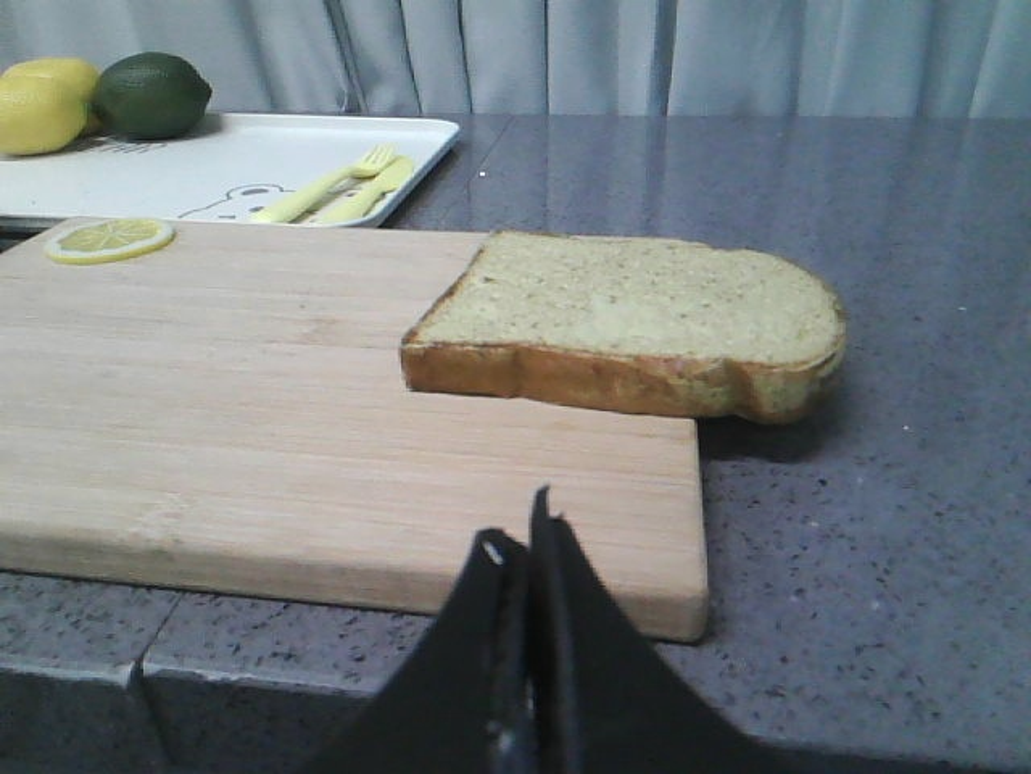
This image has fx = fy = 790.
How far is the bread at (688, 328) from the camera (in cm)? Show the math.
Physical size ~ 14.0 cm
Edge pixels: (428, 310), (844, 340)
Size in pixels = sqrt((844 - 428)**2 + (340 - 310)**2) = 417 px
Depth = focal length * physical size / size in pixels = 790 * 14.0 / 417 = 26.5 cm
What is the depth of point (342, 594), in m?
0.203
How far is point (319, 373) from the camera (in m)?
0.280
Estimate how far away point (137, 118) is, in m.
0.619
